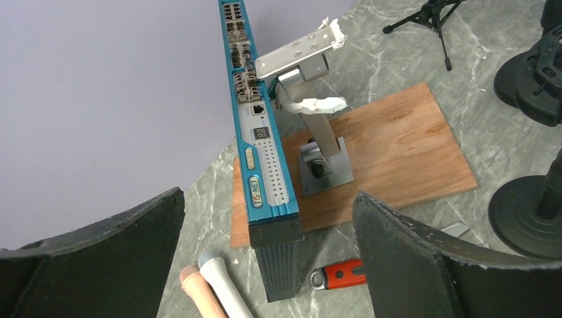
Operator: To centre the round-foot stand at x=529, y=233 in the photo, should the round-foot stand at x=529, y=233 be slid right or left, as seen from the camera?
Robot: left
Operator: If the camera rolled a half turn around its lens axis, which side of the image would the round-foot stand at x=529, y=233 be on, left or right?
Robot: left
